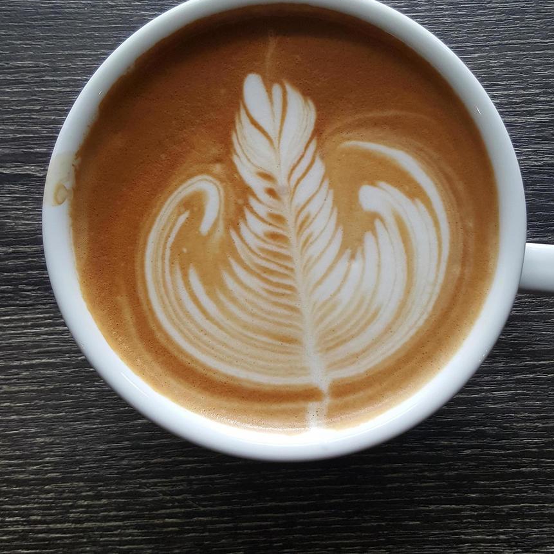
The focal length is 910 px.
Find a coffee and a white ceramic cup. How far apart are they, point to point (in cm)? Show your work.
Coffee: at (283, 220), depth ≈ 20.0 cm
White ceramic cup: at (475, 345), depth ≈ 20.1 cm
Gap across the image ≈ 5.0 cm
Depth gap = 20.1 - 20.0 = 0.1 cm
Straight-line distance = √(gap across the image² + depth gap²) = √(5.0² + 0.1²) = 5.0 cm
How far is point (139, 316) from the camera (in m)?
0.20
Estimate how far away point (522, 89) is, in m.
0.23
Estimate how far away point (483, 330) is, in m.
0.20
